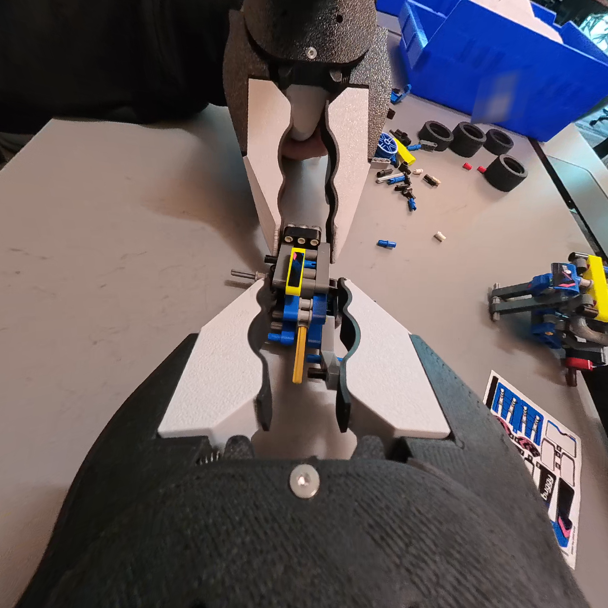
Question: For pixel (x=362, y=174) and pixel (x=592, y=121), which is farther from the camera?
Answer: pixel (x=592, y=121)

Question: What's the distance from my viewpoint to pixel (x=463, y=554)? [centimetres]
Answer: 4.1 centimeters

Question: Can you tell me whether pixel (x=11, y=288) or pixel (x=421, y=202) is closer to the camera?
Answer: pixel (x=11, y=288)

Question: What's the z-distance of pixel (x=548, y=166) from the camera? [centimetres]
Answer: 41.3 centimeters

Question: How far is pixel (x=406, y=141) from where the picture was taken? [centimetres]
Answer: 31.5 centimeters

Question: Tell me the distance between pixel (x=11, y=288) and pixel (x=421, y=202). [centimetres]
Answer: 33.6 centimeters

